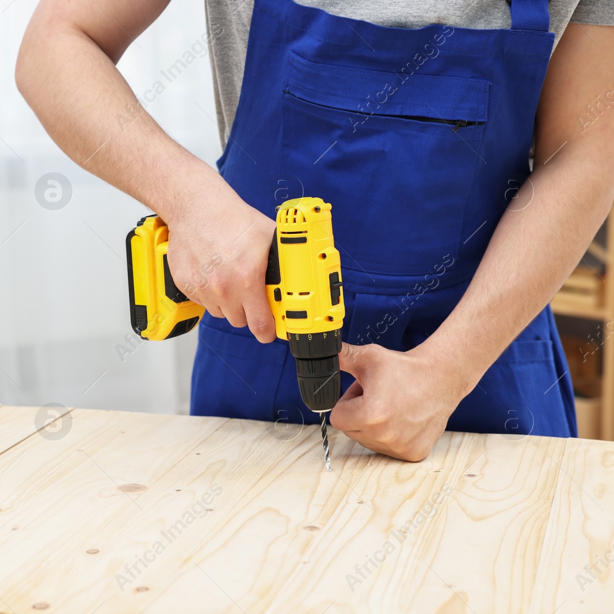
A string stretched from the overall chest pocket seen at 385,158 to the drill chuck seen at 317,368 would measure 230 millimeters.
The spot at pixel 268,279 and the yellow electric drill seen at 284,291 sit about 19 millimeters from each other.
The distance of the spot at pixel 457,73 from the spot at pixel 341,73 is about 107 millimeters.
The yellow electric drill seen at 284,291 sits 987 millimeters from the camera.
In this image, the depth of the drill chuck seen at 317,368 is roughly 1012 millimeters.
From where the picture was taken, the overall chest pocket seen at 385,158 is about 1109 millimeters away.
Along the camera's viewing axis, the spot at pixel 457,73 is 1089 millimeters out.
